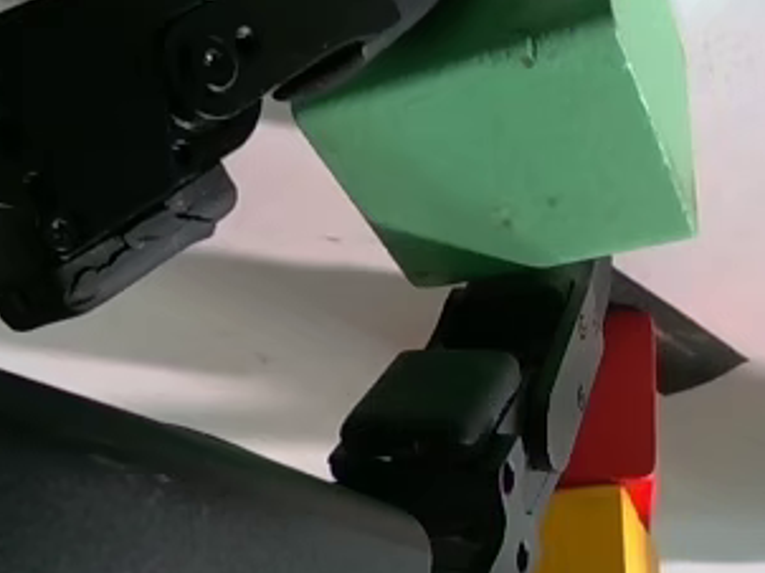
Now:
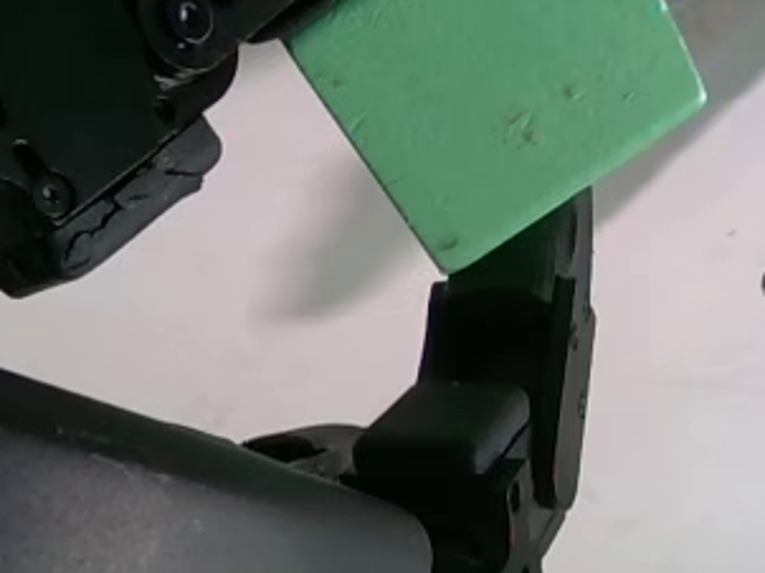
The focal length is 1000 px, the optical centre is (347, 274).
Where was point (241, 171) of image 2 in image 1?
hidden
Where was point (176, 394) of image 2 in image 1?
out of view
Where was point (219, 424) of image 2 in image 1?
out of view
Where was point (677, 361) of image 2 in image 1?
out of view
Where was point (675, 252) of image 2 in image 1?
out of view
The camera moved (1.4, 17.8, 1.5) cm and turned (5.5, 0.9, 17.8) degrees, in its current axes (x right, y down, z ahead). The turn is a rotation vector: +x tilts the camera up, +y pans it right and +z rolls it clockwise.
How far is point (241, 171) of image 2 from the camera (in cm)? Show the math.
Match in image 1: hidden, so can't triangulate
Estimated depth ≈ 34.8 cm
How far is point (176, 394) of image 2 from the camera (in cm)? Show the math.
Match in image 1: out of view, so can't triangulate
Estimated depth ≈ 43.4 cm
